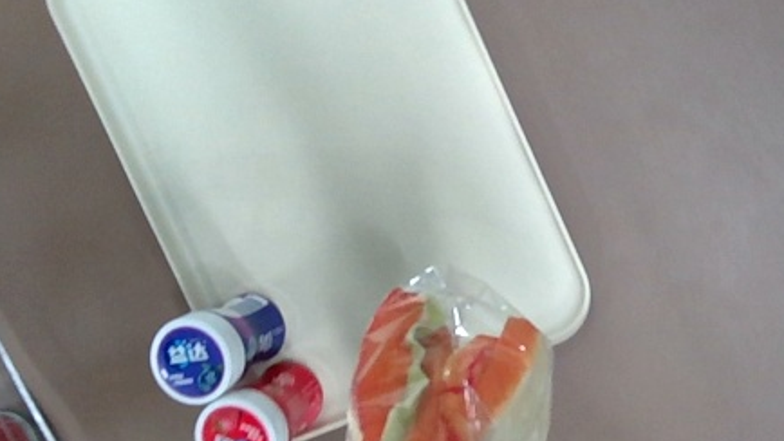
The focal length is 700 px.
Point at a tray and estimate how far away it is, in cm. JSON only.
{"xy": [266, 24], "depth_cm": 46.8}
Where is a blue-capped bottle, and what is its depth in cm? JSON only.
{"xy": [205, 349], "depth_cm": 41.7}
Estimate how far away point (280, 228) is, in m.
0.49
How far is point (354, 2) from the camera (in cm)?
45.6
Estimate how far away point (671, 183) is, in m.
0.44
